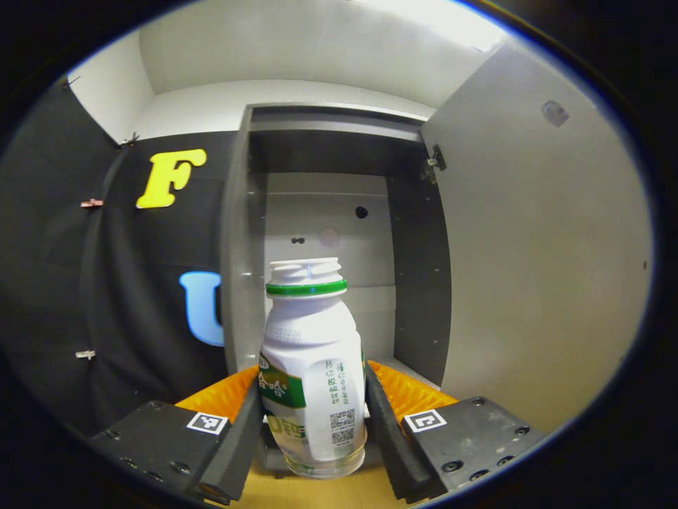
the bottle near column 313, row 367 distance from lens: 89 millimeters.
distance camera to the open cabinet near column 329, row 233: 622 millimeters.
the spot at pixel column 148, row 297 distance from viewpoint: 618 millimeters.
Euclidean distance the bottle near column 313, row 367 to the spot at pixel column 228, row 199: 296 millimeters.
